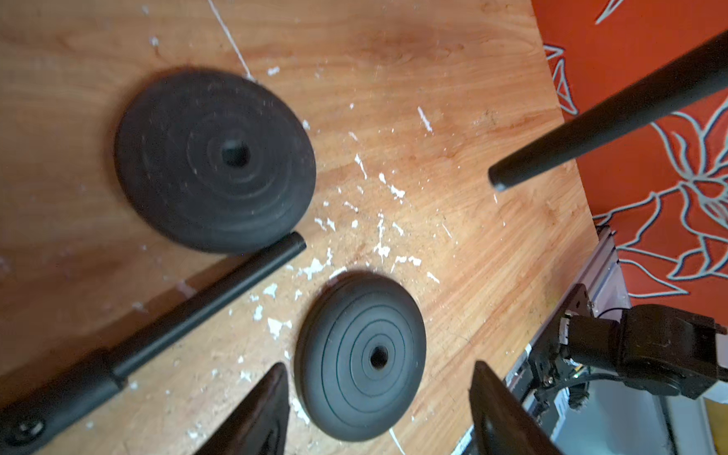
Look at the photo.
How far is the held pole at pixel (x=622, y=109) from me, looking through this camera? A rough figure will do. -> 11 centimetres
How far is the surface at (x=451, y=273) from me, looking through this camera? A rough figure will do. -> 30 centimetres
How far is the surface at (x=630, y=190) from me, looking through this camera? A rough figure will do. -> 53 centimetres
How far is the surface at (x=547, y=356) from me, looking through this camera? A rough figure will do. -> 37 centimetres
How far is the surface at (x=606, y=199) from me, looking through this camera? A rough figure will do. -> 56 centimetres
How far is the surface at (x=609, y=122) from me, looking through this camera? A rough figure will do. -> 11 centimetres
